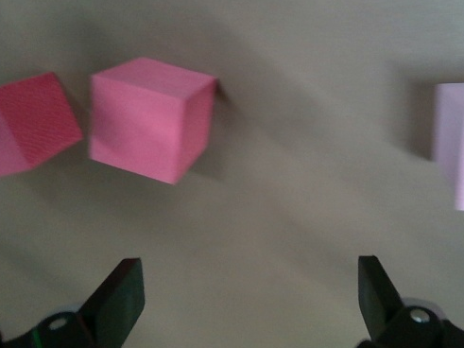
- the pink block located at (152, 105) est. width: 83 millimeters
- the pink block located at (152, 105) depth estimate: 217 millimeters
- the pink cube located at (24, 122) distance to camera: 248 millimeters
